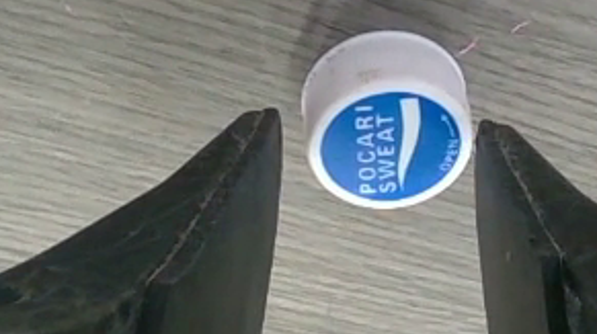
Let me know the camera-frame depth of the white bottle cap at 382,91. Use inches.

Approx. 5.7 inches

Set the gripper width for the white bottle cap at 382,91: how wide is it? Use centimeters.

Approx. 2.7 centimeters

